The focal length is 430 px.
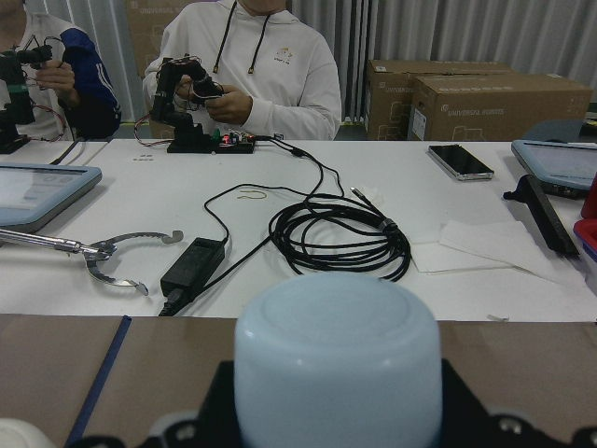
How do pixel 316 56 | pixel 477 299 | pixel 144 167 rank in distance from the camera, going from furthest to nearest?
1. pixel 316 56
2. pixel 144 167
3. pixel 477 299

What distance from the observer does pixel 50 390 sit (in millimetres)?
373

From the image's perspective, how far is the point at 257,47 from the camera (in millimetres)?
1258

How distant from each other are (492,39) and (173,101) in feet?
8.967

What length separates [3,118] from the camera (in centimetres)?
99.5

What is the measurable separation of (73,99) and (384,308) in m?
1.334

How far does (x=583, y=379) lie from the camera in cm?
38.5

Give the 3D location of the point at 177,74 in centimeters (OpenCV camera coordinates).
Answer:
(-28.2, -34.4, 99.6)

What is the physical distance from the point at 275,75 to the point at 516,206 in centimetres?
77.1

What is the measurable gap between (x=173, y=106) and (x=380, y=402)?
39.89 inches

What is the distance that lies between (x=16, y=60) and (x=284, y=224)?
29.40 inches

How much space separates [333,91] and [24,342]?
112.0 cm

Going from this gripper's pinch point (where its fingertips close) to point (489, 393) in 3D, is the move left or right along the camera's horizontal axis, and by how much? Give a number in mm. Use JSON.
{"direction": "right", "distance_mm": 151}

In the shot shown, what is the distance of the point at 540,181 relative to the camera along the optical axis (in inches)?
32.03

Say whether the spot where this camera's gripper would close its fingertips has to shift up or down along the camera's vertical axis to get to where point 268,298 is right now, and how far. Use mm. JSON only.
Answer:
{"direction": "up", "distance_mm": 35}

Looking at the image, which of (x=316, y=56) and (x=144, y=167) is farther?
(x=316, y=56)

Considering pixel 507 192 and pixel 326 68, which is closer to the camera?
pixel 507 192

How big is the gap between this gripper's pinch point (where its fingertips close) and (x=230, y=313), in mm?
420

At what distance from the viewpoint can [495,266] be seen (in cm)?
64.2

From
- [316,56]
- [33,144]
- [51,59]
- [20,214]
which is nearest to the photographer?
[20,214]

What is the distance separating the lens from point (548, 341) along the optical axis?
1.386ft

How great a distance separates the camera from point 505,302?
0.578 m

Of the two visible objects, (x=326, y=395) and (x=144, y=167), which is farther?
(x=144, y=167)

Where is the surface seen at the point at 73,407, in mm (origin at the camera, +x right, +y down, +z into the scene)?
(-189, 153, 360)

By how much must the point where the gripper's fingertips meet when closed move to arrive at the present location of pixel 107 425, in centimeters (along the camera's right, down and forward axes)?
(-16.6, 10.4, 18.7)

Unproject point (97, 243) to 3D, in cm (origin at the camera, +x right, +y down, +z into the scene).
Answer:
(-30.9, 2.9, 66.0)

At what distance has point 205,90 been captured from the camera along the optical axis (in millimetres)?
1113
